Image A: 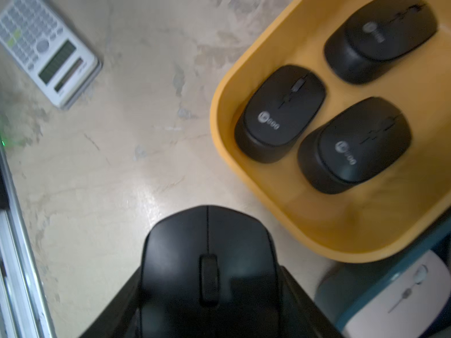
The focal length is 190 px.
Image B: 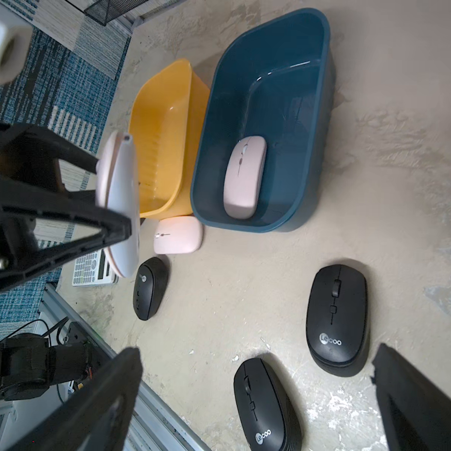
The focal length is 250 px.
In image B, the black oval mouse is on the left.
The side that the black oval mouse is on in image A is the right.
